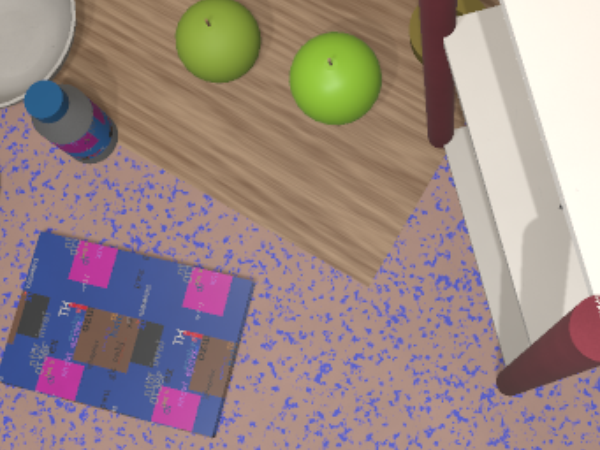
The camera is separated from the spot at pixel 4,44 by 87.1 cm.
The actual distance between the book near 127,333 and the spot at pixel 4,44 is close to 28.1 cm.
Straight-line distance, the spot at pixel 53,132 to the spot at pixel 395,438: 35.2 cm.
